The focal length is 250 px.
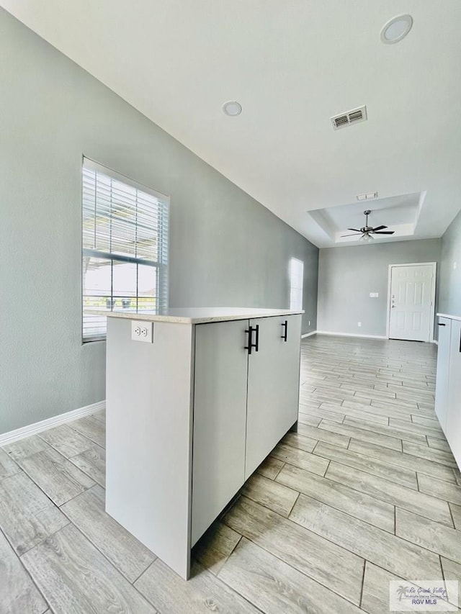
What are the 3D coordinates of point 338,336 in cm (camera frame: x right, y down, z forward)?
(329, 90, 770)

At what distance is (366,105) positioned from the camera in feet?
7.64

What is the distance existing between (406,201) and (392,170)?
230 cm

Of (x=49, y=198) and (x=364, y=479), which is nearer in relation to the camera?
(x=364, y=479)

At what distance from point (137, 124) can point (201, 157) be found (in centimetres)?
95

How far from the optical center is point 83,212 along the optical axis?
84.5 inches

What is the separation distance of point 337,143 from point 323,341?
4.79 m

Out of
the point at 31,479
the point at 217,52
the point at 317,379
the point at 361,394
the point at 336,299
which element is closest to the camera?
the point at 31,479

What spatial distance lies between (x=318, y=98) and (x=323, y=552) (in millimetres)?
3165

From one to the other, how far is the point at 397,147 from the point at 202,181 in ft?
7.67

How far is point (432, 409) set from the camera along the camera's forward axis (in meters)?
2.45

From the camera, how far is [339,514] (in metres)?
1.23

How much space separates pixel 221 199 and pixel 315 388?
289 cm

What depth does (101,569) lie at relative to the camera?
941 mm

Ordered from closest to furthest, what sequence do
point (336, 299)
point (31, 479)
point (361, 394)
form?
point (31, 479) → point (361, 394) → point (336, 299)

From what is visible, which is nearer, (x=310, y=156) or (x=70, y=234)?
(x=70, y=234)

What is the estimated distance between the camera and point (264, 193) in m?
4.37

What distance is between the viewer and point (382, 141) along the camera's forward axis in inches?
111

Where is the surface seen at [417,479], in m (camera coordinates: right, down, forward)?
(1.10, 1.02, 1.50)

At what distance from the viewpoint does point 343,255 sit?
7973 millimetres

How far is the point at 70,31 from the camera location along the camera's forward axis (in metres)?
1.82

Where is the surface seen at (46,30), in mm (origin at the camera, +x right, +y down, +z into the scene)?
(-1321, -1985, 1821)

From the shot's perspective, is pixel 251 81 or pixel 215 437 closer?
pixel 215 437
